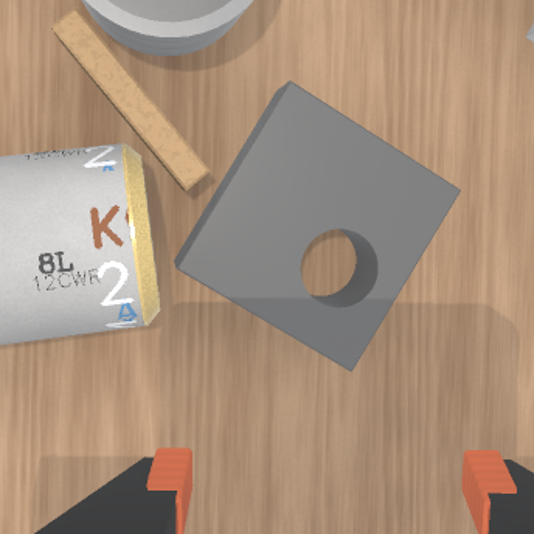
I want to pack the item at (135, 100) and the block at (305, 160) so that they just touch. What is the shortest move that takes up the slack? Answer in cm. About 0.6 cm.
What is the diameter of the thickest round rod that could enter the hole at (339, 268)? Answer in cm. About 2.4 cm.
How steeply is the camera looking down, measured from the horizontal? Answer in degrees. About 81 deg.
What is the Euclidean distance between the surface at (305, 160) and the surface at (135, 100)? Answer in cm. About 5.2 cm.
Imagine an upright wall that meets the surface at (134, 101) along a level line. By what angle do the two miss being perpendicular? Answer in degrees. About 0 deg.
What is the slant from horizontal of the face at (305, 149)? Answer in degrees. About 0 deg.
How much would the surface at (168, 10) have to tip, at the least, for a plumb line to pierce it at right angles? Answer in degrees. About 0 deg.
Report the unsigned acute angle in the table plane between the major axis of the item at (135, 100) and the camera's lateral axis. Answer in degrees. About 51 deg.
